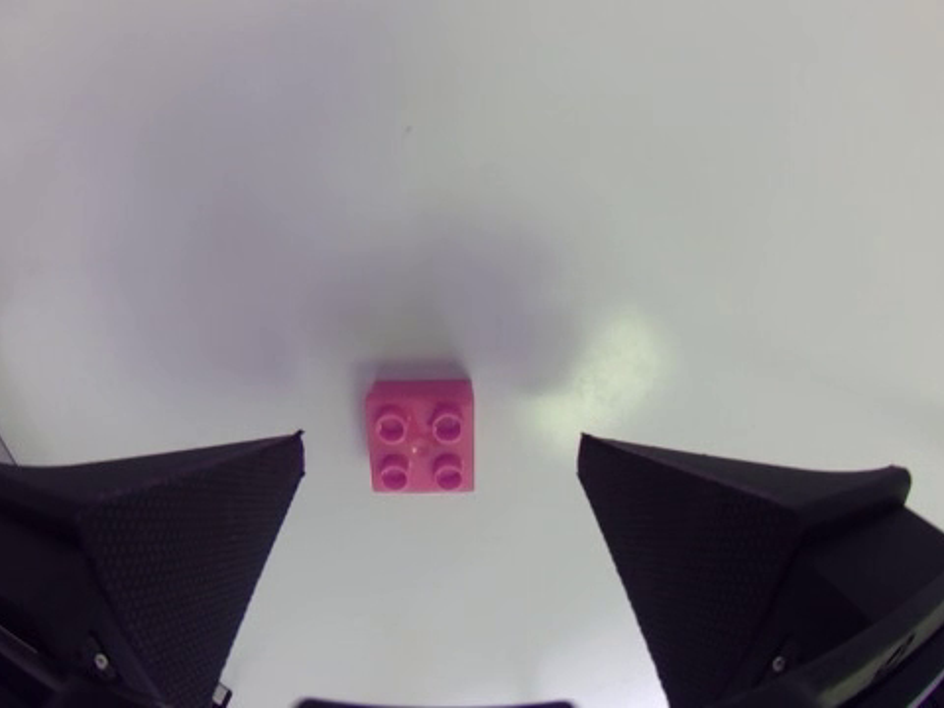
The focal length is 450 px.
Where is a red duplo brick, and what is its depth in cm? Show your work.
Location: (421, 433)
Endpoints: (366, 433), (472, 433)
Span in the image = 472 − 366 = 106 px
Real span ≈ 3.1 cm
Depth = focal length × real span / span in the image = 450 × 3.1 / 106 = 13.2 cm
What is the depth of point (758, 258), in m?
0.136
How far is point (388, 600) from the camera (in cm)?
16.1
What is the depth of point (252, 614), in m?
0.166
